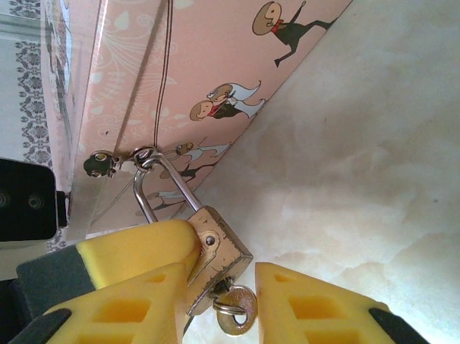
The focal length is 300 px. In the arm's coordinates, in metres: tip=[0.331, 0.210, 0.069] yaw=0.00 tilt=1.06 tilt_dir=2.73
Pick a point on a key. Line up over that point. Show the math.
Key: at (236, 314)
Where the gripper would land: (335, 243)
Gap right in the picture: about 0.002 m
Gap up in the picture: about -0.013 m
Picture right, in the arm's axes = (cos(yaw), sin(yaw)) = (cos(0.00), sin(0.00)) = (1.000, 0.000)
Picture up, in the arm's axes = (-sin(yaw), cos(yaw)) = (0.000, 1.000)
Move = gap right * picture right + gap up * picture up = 0.002 * (1.000, 0.000) + (-0.013) * (0.000, 1.000) = (0.002, -0.013) m
New position = tip + move = (0.331, 0.210) + (0.002, -0.013) = (0.333, 0.197) m
Length of the move = sqrt(0.002^2 + (-0.013)^2) = 0.013 m
Lined up before the move (within 0.02 m)? 0.013 < 0.02, so yes
